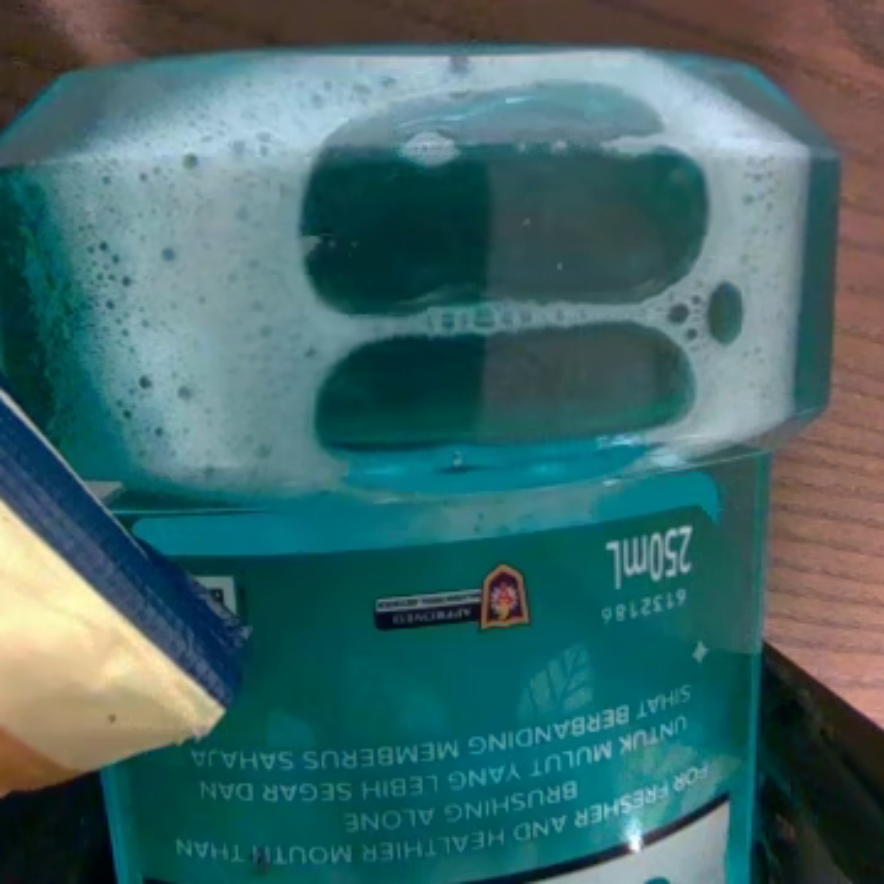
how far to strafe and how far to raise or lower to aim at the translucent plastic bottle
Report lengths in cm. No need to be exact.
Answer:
left 0, up 6
